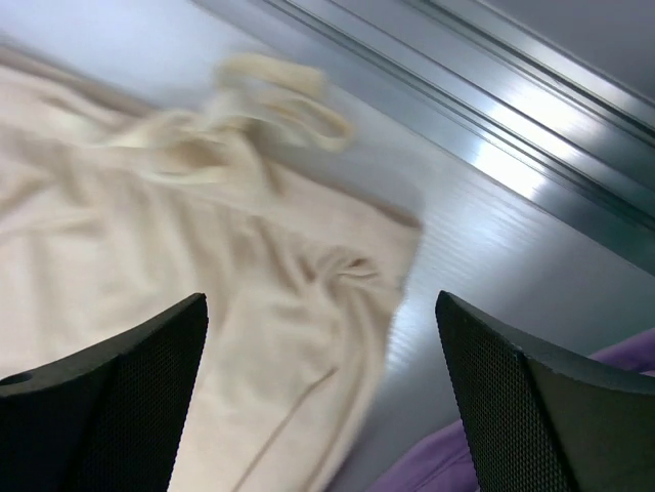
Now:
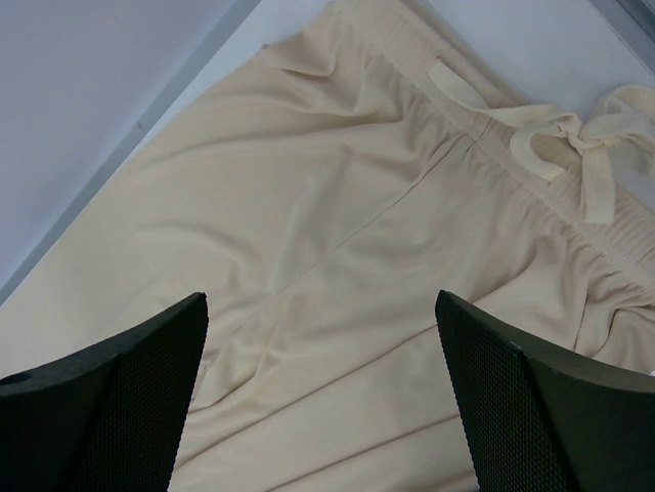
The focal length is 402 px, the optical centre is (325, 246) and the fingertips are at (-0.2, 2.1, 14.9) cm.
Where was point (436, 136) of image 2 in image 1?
[101, 183]
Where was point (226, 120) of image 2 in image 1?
out of view
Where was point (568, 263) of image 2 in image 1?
[273, 252]
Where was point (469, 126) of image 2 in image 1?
[120, 161]
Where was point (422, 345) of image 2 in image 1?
[210, 388]
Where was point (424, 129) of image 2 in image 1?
[82, 181]
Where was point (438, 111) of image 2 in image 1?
[82, 156]
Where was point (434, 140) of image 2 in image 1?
[101, 188]
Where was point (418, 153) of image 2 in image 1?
[94, 206]
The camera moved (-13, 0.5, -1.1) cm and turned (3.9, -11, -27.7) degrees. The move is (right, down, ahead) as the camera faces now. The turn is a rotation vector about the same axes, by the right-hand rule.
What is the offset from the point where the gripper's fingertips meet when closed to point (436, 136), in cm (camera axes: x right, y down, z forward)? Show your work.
In image 1: (101, 183)
Lens distortion: small
Without the rotation = (101, 183) rotated by (-3.9, 11, 27.7) degrees = (236, 142)
Parallax in x = 236 − 436 = -200 px
Pixels from centre = 236 − 325 = -89 px
Depth = (focal length × move right − pixels from centre × move ahead) ÷ parallax = (402 × (-13) − (-89) × (-1.1)) ÷ (-200) = (-5226 − 97.9) ÷ (-200) = -5323.9 ÷ (-200) = 26.6 cm
Right of the camera = (x − centre x) × depth ÷ focal length = (436 − 325) × 26.6 ÷ 402 = 7.3 cm
Down from the camera = (y − centre y) × depth ÷ focal length = (136 − 246) × 26.6 ÷ 402 = -7.3 cm
From the fingertips = (right, down, depth) − fingertips = (7.3, -7.3, 26.6) − (-0.2, 2.1, 14.9) = (7.5, -9.4, 11.7) cm
Would closing now pinch that exact spot? no
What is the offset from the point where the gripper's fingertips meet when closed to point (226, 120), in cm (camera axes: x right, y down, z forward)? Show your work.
In image 1: out of view, so can't triangulate
Depth ≈ 35.1 cm
Right of the camera = (x − centre x) × depth ÷ focal length = (226 − 325) × 35.1 ÷ 402 = -8.6 cm
Down from the camera = (y − centre y) × depth ÷ focal length = (120 − 246) × 35.1 ÷ 402 = -11.0 cm
From the fingertips = (right, down, depth) − fingertips = (-8.6, -11.0, 35.1) − (-0.2, 2.1, 14.9) = (-8.4, -13.1, 20.2) cm
Would closing now pinch that exact spot? no
